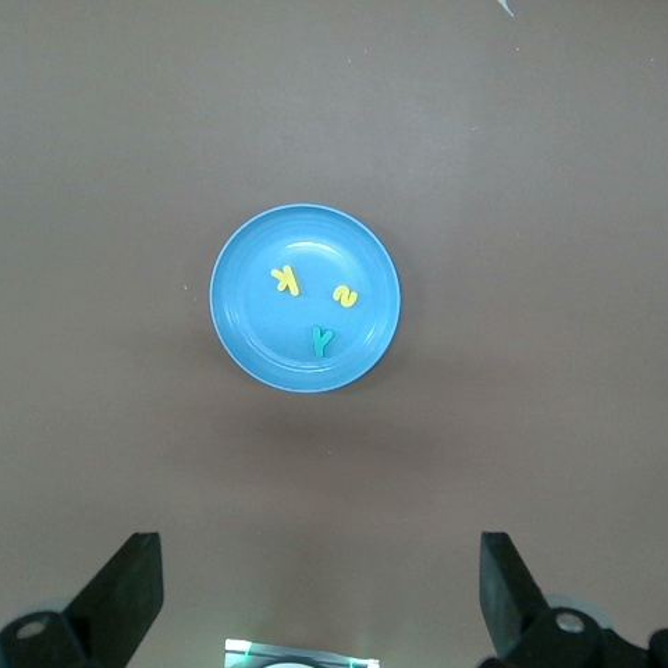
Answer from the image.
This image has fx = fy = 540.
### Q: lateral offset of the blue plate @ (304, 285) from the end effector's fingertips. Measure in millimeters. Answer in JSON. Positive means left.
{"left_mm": 46}

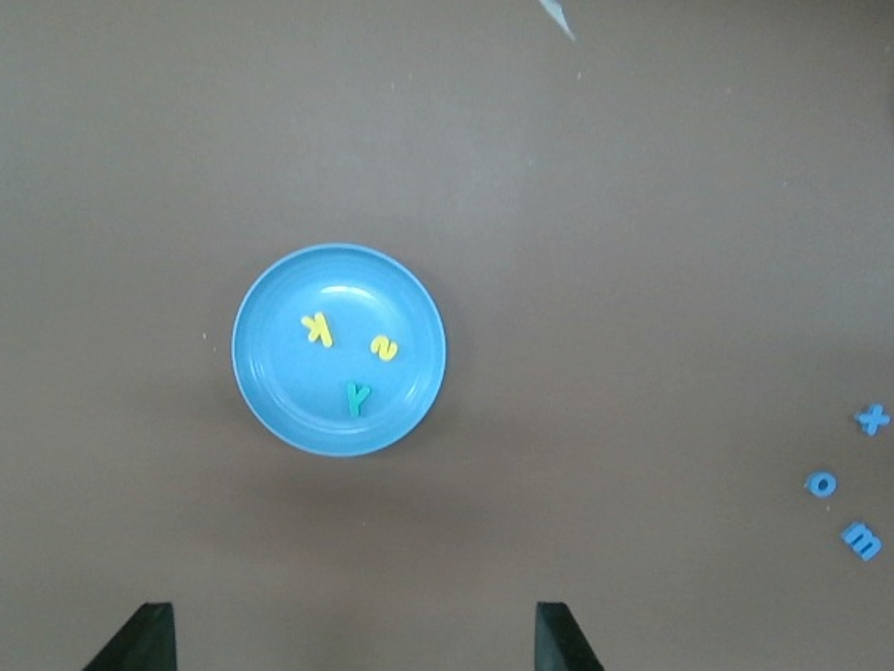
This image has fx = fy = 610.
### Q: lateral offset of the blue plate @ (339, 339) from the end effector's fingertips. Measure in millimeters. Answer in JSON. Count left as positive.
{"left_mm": 44}

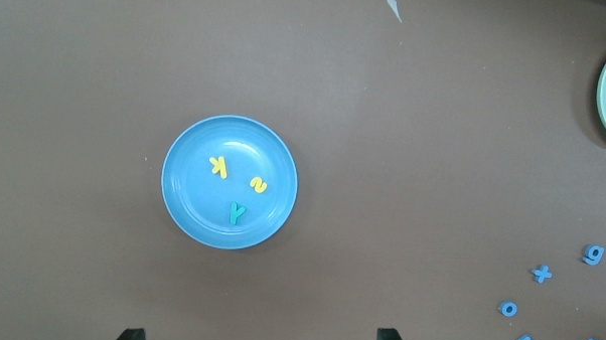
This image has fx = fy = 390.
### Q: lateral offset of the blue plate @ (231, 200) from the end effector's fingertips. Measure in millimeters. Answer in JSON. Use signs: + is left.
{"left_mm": 76}

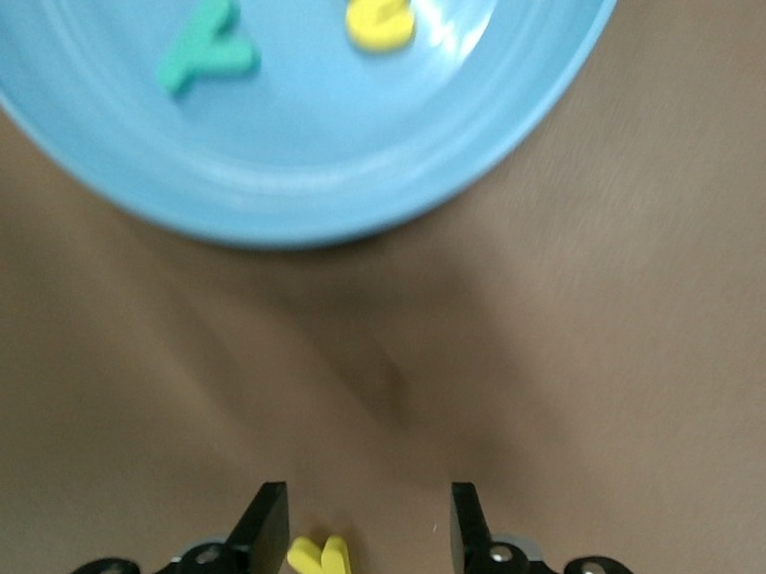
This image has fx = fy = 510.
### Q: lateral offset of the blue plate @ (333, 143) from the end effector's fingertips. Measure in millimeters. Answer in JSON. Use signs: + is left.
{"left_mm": 10}

